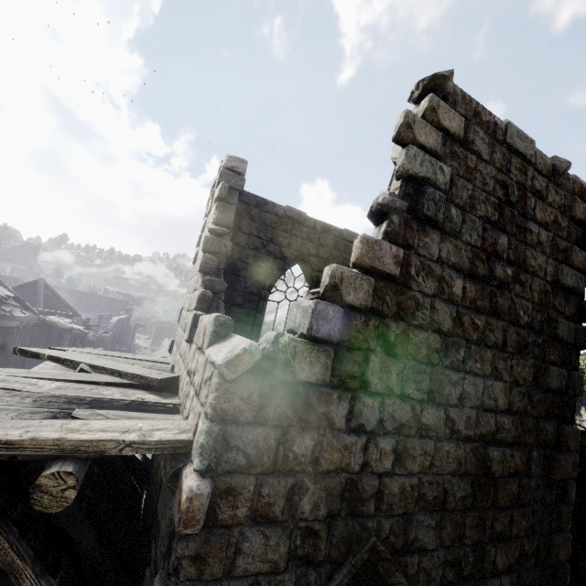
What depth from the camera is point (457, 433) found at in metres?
3.66

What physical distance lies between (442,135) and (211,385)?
4018 millimetres

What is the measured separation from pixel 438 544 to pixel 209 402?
330 cm

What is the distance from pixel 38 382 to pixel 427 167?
5.51 metres

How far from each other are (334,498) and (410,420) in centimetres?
118

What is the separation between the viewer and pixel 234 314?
815 centimetres

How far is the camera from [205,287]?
5277 millimetres

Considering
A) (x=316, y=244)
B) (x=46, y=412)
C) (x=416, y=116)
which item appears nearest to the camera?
(x=46, y=412)

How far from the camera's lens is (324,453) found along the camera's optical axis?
287 centimetres

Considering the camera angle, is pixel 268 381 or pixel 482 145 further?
pixel 482 145

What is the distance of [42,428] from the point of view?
249cm

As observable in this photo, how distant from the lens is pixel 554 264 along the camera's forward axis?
4.73m

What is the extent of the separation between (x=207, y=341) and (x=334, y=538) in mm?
2343

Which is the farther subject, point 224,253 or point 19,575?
point 224,253

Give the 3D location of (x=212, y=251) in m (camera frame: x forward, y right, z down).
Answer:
(6.10, -1.67, -0.87)

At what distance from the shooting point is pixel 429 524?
3.41 meters

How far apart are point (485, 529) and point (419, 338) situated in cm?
277

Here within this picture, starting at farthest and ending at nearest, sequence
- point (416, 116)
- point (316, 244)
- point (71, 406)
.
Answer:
1. point (316, 244)
2. point (416, 116)
3. point (71, 406)

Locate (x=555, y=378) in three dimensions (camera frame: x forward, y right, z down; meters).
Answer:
(4.54, 4.07, 1.33)

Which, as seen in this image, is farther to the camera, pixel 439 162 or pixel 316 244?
pixel 316 244

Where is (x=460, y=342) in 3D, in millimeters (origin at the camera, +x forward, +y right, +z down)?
(3738, 2132, 637)

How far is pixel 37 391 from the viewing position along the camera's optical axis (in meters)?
3.46

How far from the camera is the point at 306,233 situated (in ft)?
30.1
